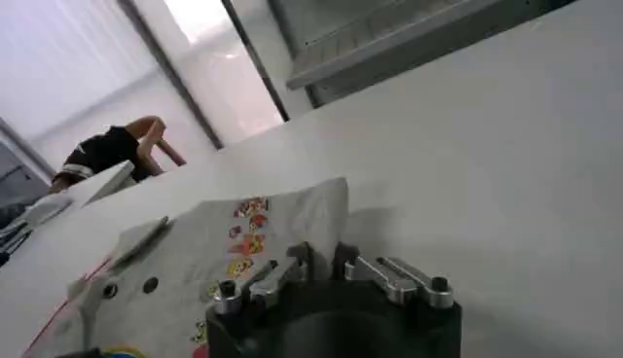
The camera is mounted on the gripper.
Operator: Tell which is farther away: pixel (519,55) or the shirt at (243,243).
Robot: Farther: pixel (519,55)
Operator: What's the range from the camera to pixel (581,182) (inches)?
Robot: It's 7.6in away.
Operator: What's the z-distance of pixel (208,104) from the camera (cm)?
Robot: Close to 178.0cm.
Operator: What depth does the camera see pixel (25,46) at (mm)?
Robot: Roughly 1708mm.
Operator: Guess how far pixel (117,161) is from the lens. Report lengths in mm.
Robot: It's about 1677mm away.
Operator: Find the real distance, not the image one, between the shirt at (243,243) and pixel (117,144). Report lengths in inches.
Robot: I get 68.5in.
